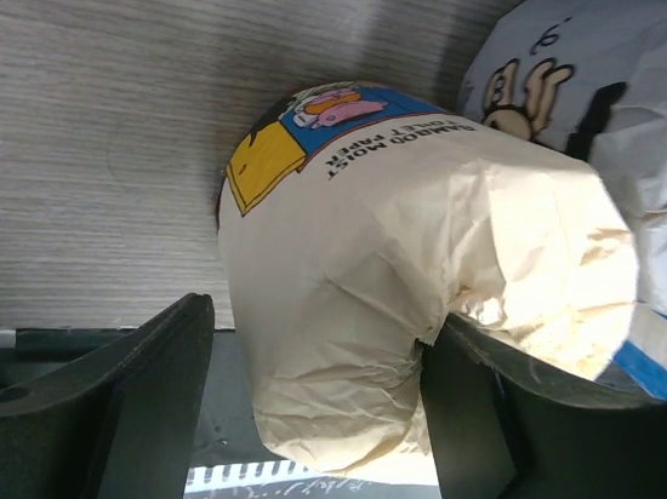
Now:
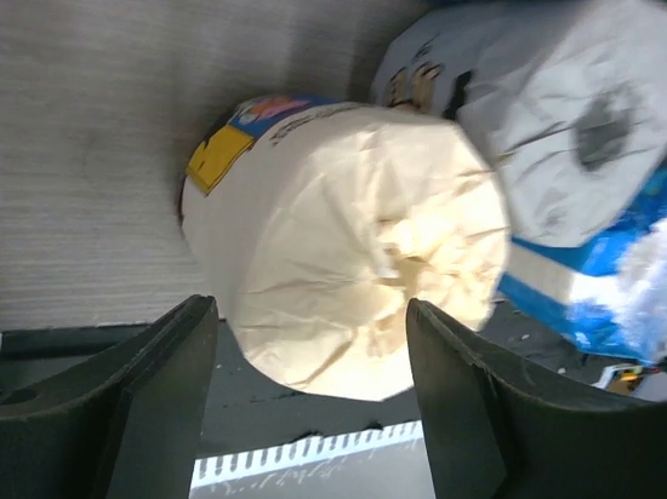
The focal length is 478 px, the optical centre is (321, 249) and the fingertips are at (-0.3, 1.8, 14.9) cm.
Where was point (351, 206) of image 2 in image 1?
[426, 273]
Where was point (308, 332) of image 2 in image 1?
[347, 427]
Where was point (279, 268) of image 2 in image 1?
[318, 351]
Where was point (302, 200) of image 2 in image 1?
[360, 266]
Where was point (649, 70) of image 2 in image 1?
out of view
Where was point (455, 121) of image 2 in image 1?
[590, 161]
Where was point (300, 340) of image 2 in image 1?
[336, 437]
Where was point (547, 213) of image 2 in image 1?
out of view
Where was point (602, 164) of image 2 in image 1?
out of view
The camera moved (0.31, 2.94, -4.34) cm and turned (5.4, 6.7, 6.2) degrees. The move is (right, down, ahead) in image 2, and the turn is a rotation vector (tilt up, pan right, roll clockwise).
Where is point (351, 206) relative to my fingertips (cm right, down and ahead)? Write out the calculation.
In image 1: (426, 273)
Lens distortion: small
With the camera's turn undone = (426, 273) rotated by (-5.4, -6.7, -6.2) degrees = (374, 309)
Parallax in y = 309 - 206 = 103 px
Pixels from centre = 309 - 249 = 60 px
Depth = (focal length · move down - pixels from centre · move ahead) / parallax = (478 · 2.94 - 60 · (-4.34)) / 103 = (1405.32 - (-260.4)) / 103 = 1665.72 / 103 = 16.2 cm
Right of the camera = (x - centre x) · depth / focal length = (351 - 321) · 16.2 / 478 = 1.0 cm
Down from the camera = (y - centre y) · depth / focal length = (206 - 249) · 16.2 / 478 = -1.5 cm
From the fingertips = (right, down, depth) - fingertips = (1.0, -1.5, 16.2) - (-0.3, 1.8, 14.9) = (1.3, -3.3, 1.3) cm
Would the fingertips close on that exact spot? no
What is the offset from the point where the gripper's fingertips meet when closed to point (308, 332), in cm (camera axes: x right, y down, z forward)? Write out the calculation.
In image 1: (347, 427)
Lens distortion: small
With the camera's turn undone = (347, 427) rotated by (-5.4, -6.7, -6.2) degrees = (313, 479)
Parallax in y = 479 - 332 = 147 px
Pixels from centre = 479 - 249 = 230 px
Depth = (focal length · move down - pixels from centre · move ahead) / parallax = (478 · 2.94 - 230 · (-4.34)) / 147 = (1405.32 - (-998.2)) / 147 = 2403.52 / 147 = 16.4 cm
Right of the camera = (x - centre x) · depth / focal length = (308 - 321) · 16.4 / 478 = -0.4 cm
Down from the camera = (y - centre y) · depth / focal length = (332 - 249) · 16.4 / 478 = 2.8 cm
From the fingertips = (right, down, depth) - fingertips = (-0.4, 2.8, 16.4) - (-0.3, 1.8, 14.9) = (-0.1, 1.0, 1.5) cm
Would the fingertips close on that exact spot? maybe
